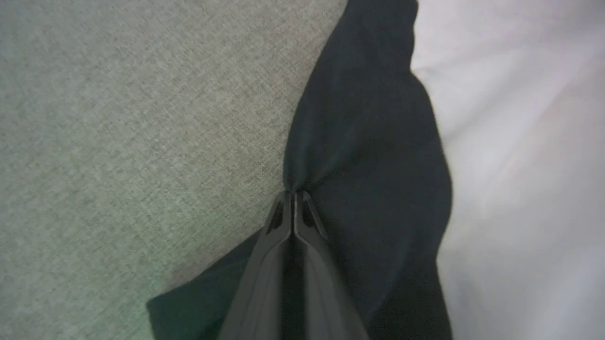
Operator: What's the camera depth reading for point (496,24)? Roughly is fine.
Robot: 0.13 m
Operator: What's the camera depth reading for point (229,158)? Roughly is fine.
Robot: 0.10 m
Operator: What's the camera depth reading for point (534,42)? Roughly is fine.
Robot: 0.13 m
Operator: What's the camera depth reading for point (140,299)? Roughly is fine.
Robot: 0.09 m
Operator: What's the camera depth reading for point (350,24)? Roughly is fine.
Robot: 0.12 m
